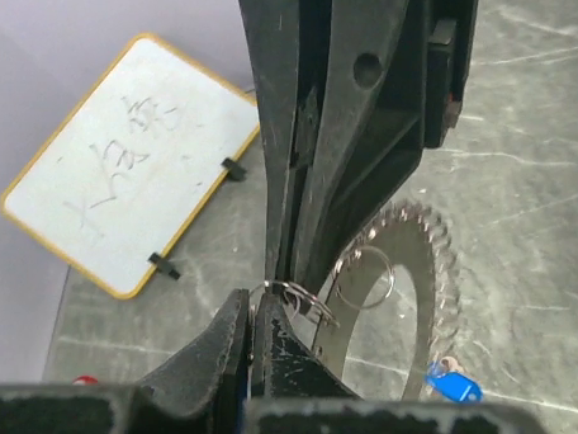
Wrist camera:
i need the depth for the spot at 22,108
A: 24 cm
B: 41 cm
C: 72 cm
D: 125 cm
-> C: 72 cm
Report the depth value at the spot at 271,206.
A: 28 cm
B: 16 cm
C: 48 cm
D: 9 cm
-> B: 16 cm
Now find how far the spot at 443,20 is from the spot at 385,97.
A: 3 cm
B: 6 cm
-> A: 3 cm
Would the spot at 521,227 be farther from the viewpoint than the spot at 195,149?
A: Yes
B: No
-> B: No
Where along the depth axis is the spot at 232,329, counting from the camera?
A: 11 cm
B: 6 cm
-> A: 11 cm
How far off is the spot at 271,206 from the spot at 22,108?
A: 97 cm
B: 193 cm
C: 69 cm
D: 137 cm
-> C: 69 cm
